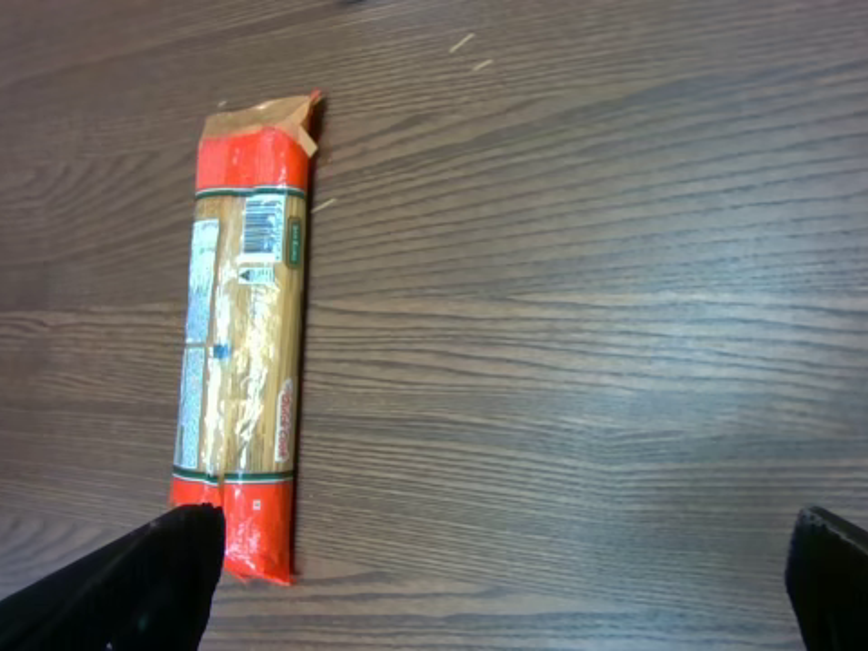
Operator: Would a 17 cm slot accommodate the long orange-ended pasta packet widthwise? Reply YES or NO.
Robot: YES.
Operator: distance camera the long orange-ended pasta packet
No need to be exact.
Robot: 37 cm.
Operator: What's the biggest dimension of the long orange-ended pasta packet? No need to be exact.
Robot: 30 cm.
